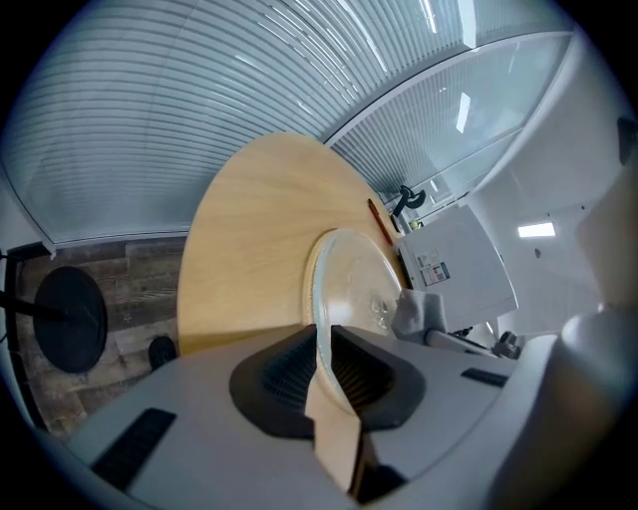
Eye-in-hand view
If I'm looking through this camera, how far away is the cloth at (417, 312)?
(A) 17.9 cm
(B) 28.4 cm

A

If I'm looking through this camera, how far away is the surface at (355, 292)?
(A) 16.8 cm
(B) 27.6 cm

A

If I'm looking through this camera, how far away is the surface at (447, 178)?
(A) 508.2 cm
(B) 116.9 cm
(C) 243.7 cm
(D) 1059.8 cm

B

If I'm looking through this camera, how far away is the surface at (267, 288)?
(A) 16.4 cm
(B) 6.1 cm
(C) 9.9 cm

C

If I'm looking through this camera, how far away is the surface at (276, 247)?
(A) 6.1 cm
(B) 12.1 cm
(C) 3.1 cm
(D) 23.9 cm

B

